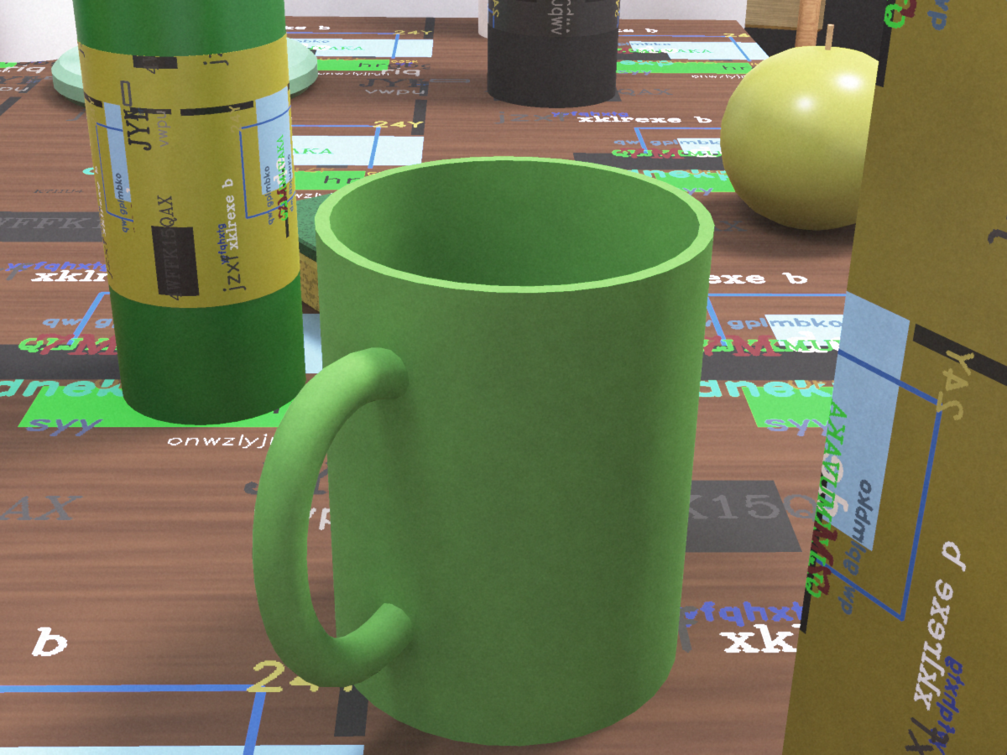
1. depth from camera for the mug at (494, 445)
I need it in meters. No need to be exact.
0.26
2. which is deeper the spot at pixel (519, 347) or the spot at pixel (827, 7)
spot at pixel (827, 7)
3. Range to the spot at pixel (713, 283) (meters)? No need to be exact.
0.53
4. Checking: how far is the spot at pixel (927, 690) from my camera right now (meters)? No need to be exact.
0.22
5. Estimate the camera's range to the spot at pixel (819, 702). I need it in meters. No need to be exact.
0.25
